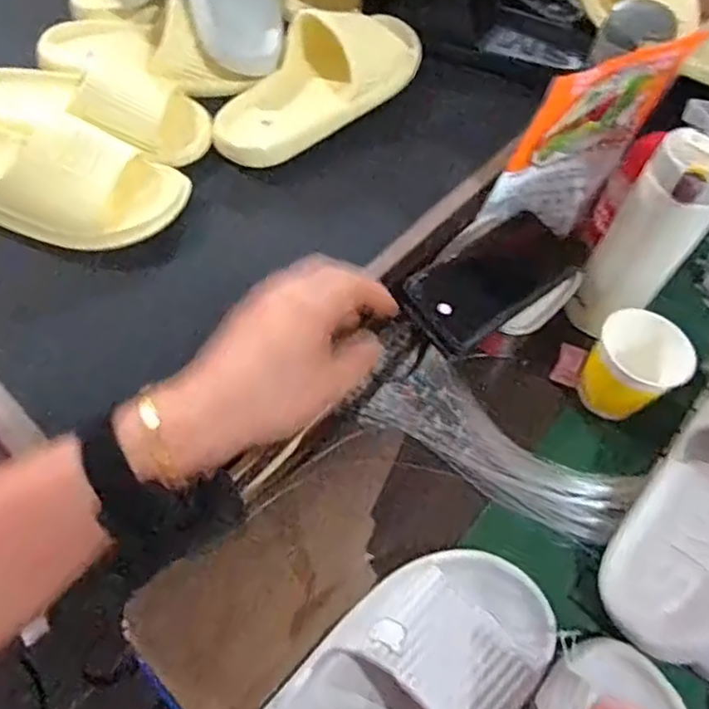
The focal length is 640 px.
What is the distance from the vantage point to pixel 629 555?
51.3 centimetres

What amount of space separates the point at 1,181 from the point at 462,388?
1.387ft

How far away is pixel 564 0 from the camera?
28.26 inches

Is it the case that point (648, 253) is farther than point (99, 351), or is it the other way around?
point (648, 253)

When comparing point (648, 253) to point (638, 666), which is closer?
point (638, 666)

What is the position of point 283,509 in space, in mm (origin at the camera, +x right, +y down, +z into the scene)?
(-58, 120, 525)

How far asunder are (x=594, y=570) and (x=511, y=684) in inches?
5.01

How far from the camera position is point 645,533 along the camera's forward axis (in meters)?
0.51

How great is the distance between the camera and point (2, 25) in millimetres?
1023

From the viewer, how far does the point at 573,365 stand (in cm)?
62.8

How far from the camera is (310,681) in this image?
1.489 ft

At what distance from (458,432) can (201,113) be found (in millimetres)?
376

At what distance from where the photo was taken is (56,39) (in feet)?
1.96

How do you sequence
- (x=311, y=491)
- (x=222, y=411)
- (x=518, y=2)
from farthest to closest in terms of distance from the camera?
(x=518, y=2)
(x=311, y=491)
(x=222, y=411)

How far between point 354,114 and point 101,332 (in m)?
0.31

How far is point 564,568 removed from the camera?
528mm

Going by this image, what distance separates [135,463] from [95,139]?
12.12 inches

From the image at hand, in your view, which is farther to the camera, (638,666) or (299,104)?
(299,104)

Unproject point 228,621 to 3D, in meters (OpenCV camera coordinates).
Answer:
(-0.092, 0.189, 0.484)

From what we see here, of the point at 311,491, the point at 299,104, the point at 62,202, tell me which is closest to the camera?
the point at 62,202

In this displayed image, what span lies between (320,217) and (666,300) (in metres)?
0.38

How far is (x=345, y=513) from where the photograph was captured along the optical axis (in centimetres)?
53.5

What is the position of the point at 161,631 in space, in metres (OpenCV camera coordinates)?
(-0.140, 0.195, 0.479)
